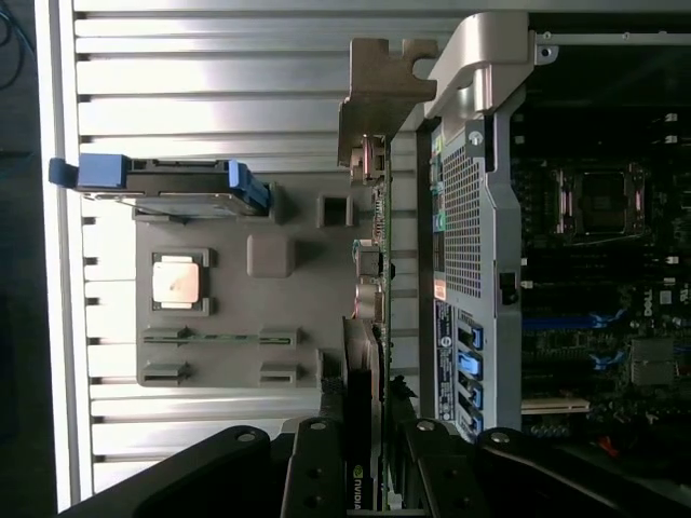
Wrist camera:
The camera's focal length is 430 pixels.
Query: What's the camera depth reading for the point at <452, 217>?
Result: 34.9 centimetres.
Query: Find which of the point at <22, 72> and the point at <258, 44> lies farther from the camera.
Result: The point at <22, 72>.
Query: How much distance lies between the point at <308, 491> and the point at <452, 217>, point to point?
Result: 29.9 centimetres.
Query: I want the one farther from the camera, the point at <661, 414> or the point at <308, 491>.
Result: The point at <661, 414>.
